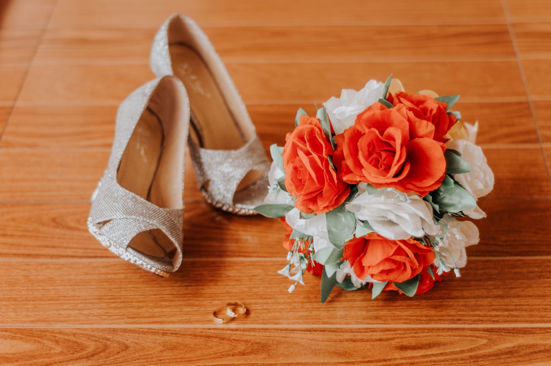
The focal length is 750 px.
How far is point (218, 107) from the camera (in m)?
0.940
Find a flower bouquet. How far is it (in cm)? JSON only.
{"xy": [378, 191], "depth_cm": 68.1}
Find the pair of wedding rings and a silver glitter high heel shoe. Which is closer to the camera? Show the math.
Pair of wedding rings: pixel (229, 312), depth: about 82.2 cm
Silver glitter high heel shoe: pixel (213, 118), depth: about 93.9 cm
Comparison: 82.2 < 93.9
Answer: pair of wedding rings
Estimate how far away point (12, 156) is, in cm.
95.3
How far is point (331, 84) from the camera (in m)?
1.028
